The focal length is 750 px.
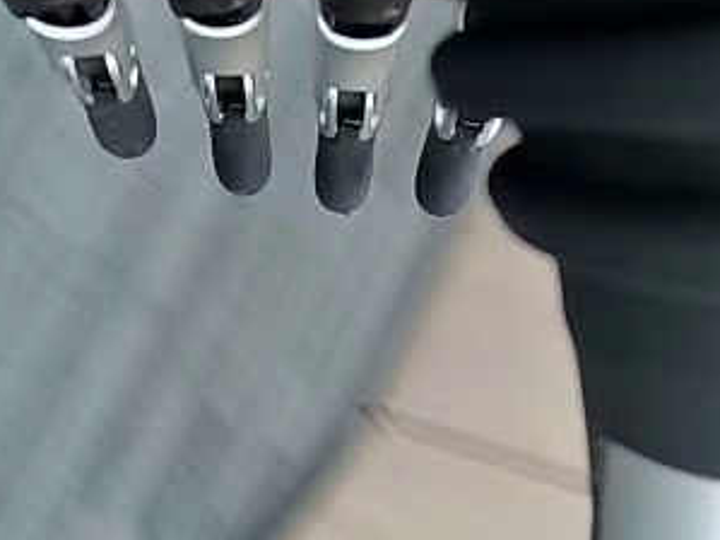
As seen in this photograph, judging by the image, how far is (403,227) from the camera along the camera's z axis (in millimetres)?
886

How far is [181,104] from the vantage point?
0.72m

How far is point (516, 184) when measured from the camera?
7.4cm

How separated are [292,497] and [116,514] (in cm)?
19.9

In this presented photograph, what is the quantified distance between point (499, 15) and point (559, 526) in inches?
25.18

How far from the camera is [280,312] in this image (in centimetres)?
78.5

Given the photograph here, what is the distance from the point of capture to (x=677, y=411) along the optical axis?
6.8 centimetres

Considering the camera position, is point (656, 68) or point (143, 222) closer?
point (656, 68)

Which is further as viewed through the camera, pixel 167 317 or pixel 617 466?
pixel 167 317

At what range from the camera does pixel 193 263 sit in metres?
0.72

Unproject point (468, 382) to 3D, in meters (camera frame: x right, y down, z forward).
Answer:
(0.116, 0.121, 0.814)

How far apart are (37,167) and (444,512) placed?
484 millimetres

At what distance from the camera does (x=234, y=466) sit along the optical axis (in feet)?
2.46

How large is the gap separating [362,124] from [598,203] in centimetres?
10.4

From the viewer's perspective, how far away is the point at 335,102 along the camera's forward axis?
160 mm

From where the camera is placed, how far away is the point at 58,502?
0.64 m

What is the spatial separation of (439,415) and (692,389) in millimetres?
759

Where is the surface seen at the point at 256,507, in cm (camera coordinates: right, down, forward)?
(-10.9, 25.0, 76.5)

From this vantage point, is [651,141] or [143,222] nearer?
[651,141]

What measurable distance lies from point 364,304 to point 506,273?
0.534 feet

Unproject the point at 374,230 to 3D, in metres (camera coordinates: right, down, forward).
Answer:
(0.015, -0.042, 0.861)
